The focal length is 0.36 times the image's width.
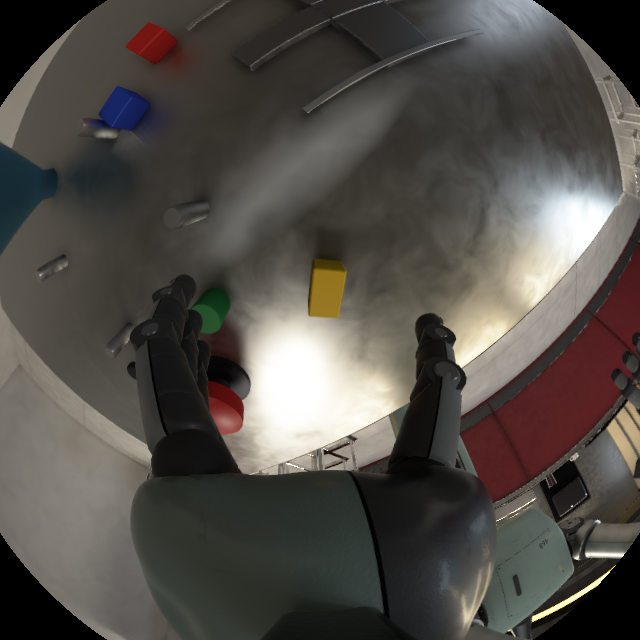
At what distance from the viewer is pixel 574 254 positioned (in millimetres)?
219

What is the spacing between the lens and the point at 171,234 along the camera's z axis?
0.19 meters

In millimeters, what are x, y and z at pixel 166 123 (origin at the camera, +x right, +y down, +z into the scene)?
(-148, -189, 129)

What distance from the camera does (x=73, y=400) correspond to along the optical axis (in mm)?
1637

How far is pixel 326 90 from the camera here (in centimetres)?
13.2

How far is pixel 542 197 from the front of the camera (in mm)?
177

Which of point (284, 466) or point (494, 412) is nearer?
point (284, 466)

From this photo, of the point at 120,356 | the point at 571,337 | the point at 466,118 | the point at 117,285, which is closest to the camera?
the point at 466,118

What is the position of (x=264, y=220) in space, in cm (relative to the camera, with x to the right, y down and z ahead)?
(-5.2, -9.2, 19.8)

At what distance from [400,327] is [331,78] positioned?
0.28m

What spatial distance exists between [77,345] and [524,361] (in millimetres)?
2816

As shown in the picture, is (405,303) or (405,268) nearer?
(405,268)

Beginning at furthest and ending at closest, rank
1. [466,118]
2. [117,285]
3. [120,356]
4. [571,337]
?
[571,337], [120,356], [117,285], [466,118]

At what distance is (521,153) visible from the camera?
0.493ft

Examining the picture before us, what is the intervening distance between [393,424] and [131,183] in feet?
3.13

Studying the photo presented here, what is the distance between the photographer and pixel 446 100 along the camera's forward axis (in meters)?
0.13

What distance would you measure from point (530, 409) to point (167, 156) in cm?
263.6

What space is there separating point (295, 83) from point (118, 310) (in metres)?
0.34

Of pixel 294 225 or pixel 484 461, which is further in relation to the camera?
pixel 484 461

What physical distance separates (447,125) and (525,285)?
0.25m

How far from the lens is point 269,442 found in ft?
1.33

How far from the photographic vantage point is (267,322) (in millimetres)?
258

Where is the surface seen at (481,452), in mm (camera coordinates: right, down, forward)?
(1499, 1229, 1533)
